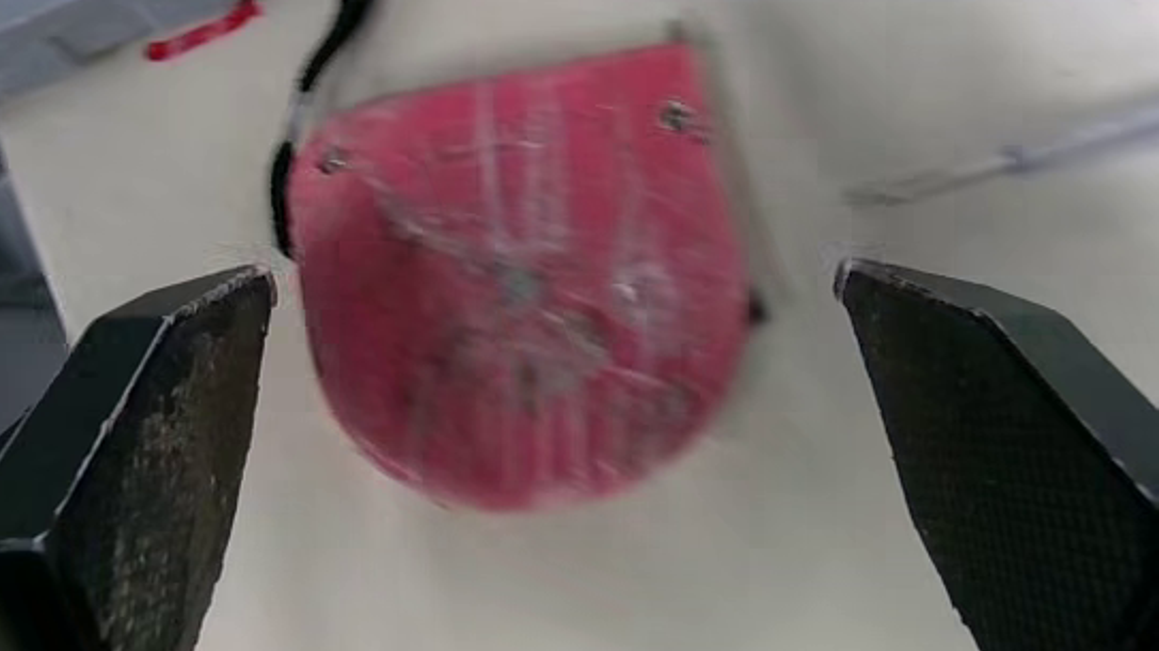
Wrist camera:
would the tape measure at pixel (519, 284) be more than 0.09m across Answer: No
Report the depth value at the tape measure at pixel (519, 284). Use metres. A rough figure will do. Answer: 0.11m
